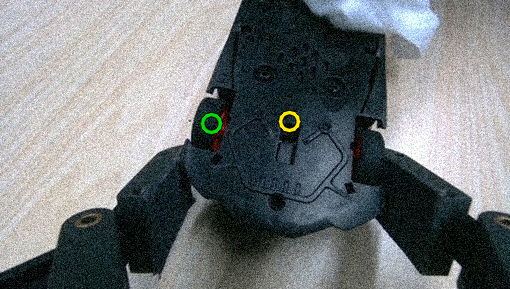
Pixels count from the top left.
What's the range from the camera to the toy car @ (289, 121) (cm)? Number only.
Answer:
8.2
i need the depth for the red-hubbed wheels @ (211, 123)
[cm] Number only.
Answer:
8.3
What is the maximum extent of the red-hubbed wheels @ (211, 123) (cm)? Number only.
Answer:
1.6
